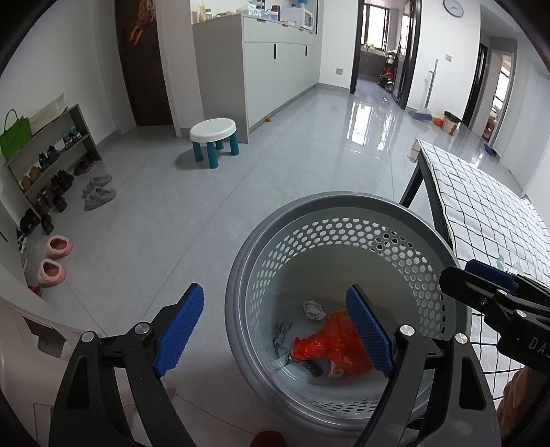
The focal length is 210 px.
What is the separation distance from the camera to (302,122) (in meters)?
1.51

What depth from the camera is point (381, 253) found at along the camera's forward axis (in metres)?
0.29

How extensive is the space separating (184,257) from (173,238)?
115mm

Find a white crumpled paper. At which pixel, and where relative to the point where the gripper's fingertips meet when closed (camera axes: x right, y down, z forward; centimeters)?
(314, 309), offset (7.6, 12.1, 25.8)

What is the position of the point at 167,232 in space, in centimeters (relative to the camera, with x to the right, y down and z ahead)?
(-45.3, 0.9, 80.3)

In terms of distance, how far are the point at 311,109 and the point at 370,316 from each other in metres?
2.06

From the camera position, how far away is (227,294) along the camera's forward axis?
16.9 centimetres

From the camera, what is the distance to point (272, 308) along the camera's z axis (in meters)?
0.31

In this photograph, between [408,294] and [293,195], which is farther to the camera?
[293,195]

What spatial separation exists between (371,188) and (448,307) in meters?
0.96

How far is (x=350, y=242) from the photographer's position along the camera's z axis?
0.30 metres

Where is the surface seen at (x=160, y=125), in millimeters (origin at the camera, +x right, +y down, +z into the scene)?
(-1114, -1006, 1629)

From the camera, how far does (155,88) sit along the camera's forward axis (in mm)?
1331

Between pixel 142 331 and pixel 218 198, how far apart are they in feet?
2.98

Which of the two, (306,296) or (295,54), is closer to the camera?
(306,296)

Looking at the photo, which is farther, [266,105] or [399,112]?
[399,112]

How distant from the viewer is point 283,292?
0.32 meters

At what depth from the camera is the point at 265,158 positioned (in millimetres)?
1150

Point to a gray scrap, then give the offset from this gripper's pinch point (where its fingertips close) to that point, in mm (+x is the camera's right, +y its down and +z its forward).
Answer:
(281, 335), offset (11, 167, 237)
